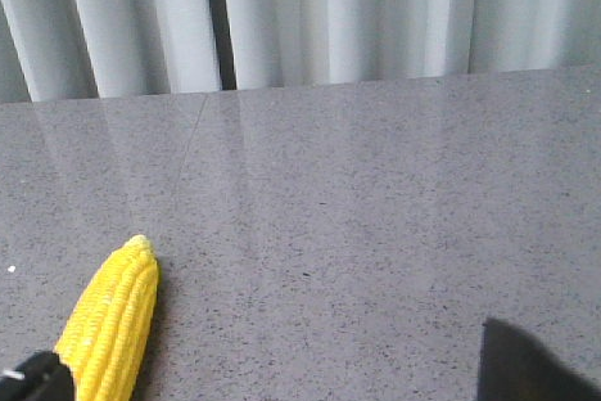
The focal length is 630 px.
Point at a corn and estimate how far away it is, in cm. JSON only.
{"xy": [102, 342], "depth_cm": 35.4}
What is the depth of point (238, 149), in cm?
63.5
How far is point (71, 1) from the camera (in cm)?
75.8
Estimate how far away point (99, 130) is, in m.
0.700
